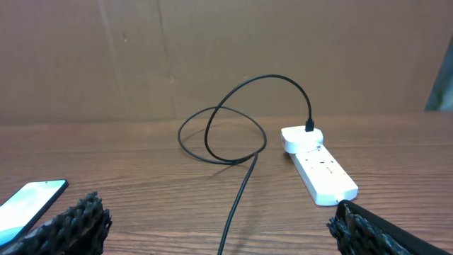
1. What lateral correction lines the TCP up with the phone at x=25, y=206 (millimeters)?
310 millimeters left, more or less.
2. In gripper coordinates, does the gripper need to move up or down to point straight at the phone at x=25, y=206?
Move the gripper down.
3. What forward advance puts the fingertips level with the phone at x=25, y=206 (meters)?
0.196 meters.
